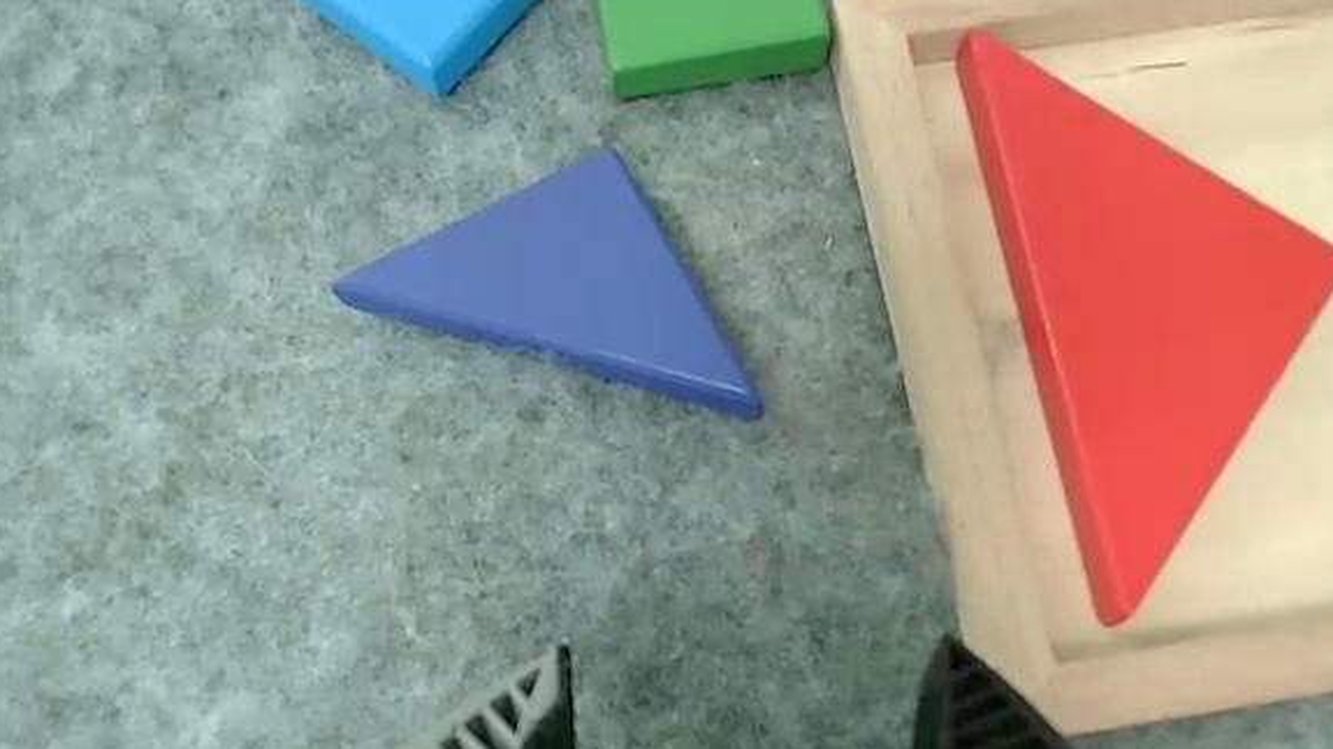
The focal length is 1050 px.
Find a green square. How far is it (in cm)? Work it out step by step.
Position in the image: (703, 28)
Edge pixels: (603, 40), (831, 40)
Size in pixels = 831 - 603 = 228 px
Physical size ≈ 3.0 cm
Distance = focal length × physical size / size in pixels = 1050 × 3.0 / 228 = 13.8 cm
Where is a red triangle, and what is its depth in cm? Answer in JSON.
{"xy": [1132, 307], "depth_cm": 12.8}
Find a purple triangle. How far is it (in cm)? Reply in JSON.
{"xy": [564, 286], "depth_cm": 12.8}
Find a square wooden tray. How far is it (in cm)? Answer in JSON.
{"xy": [935, 425], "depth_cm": 12.3}
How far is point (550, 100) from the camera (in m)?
0.139
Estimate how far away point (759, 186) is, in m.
0.137
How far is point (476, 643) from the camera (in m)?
0.121
